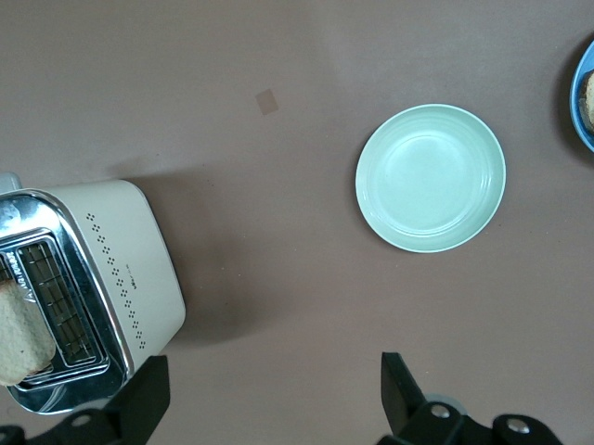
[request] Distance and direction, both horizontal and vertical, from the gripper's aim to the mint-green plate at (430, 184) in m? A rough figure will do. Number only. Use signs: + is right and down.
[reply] 0.19, -0.09
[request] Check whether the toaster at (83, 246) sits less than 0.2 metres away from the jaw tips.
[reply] No.
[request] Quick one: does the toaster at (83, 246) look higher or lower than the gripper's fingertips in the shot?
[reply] Higher.
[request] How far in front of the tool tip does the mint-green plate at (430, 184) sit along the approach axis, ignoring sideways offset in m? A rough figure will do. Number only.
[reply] 0.35
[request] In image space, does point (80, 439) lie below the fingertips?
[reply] Yes.
